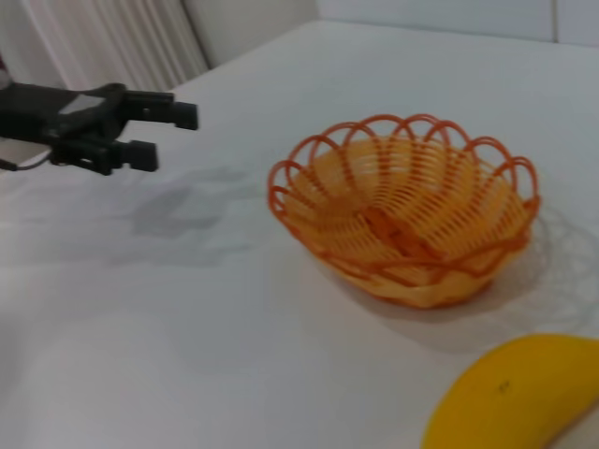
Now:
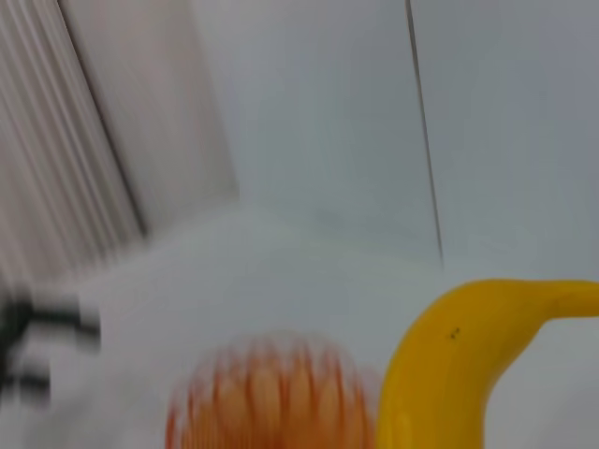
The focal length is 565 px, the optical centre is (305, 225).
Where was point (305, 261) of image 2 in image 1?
[392, 62]
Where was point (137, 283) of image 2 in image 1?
[217, 99]
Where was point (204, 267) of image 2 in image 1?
[283, 78]
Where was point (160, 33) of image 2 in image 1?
out of view
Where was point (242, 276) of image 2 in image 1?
[325, 83]
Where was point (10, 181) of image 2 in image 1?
[77, 25]
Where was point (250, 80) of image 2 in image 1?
out of view
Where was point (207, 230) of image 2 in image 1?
[282, 45]
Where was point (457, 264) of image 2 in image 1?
[571, 44]
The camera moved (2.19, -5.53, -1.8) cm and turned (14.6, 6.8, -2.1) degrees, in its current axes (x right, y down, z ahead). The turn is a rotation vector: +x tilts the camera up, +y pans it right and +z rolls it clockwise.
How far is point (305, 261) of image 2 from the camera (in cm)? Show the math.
Match in image 1: (392, 62)
Lens distortion: small
Without the rotation = (392, 62) rotated by (-14.6, -6.8, 2.1) degrees = (325, 213)
Shift in y = 213 - 261 = -48 px
Pixels from centre = 213 - 225 = -12 px
Depth = (focal length × move down - pixels from centre × move ahead) / shift = (565 × (-5.53) - (-12) × (-1.8)) / (-48) = (-3124.45 - 21.6) / (-48) = -3146.05 / (-48) = 65.5 cm
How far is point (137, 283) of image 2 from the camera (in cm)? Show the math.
Match in image 1: (217, 99)
Lens distortion: small
Without the rotation = (217, 99) rotated by (-14.6, -6.8, 2.1) degrees = (152, 239)
Shift in y = 239 - 283 = -44 px
Pixels from centre = 239 - 225 = 14 px
Depth = (focal length × move down - pixels from centre × move ahead) / shift = (565 × (-5.53) - 14 × (-1.8)) / (-44) = (-3124.45 - (-25.2)) / (-44) = -3099.25 / (-44) = 70.4 cm
